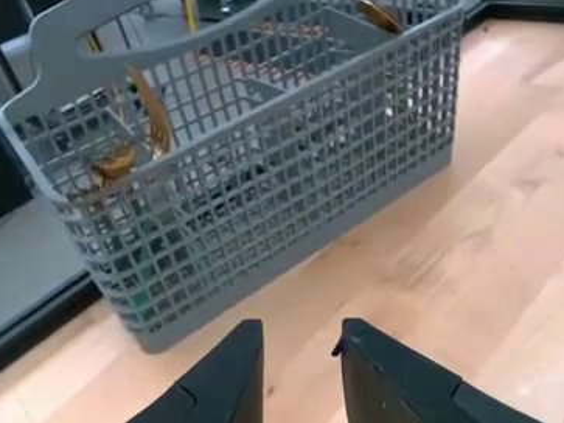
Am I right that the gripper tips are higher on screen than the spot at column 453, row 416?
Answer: yes
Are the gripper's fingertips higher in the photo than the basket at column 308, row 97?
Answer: no
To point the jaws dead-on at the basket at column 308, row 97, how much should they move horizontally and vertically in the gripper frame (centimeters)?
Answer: 2.4cm right and 4.4cm up
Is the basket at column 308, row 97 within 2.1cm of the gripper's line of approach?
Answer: no
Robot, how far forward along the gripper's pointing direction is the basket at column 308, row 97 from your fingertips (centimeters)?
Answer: approx. 23.6cm
